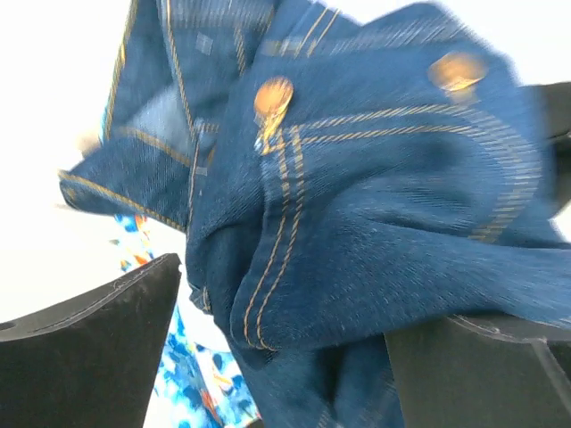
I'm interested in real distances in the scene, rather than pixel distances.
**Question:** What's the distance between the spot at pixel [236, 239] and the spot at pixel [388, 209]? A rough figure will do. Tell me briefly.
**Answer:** My estimate is 2 inches.

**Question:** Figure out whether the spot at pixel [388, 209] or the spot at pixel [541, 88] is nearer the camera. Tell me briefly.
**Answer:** The spot at pixel [388, 209] sits closer.

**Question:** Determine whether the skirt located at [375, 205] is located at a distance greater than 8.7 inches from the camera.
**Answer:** no

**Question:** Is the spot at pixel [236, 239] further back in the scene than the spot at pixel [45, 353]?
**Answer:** yes

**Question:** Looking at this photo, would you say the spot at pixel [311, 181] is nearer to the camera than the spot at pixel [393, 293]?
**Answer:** no

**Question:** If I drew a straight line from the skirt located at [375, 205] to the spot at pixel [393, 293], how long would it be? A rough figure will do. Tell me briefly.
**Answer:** The distance is about 1 inch.

